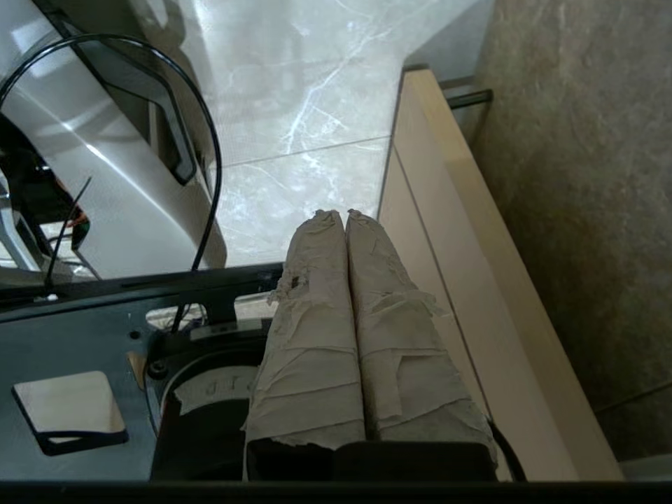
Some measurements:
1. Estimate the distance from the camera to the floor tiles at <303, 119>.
82.4 cm
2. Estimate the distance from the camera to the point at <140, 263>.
62.8 cm
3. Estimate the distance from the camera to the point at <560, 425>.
48.8 cm
